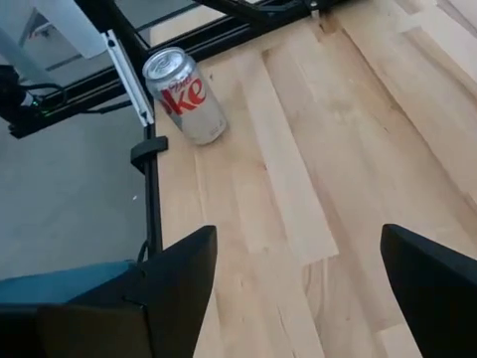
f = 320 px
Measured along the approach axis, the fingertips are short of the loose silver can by 296 mm.
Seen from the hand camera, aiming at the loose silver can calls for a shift up.
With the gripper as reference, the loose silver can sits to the left.
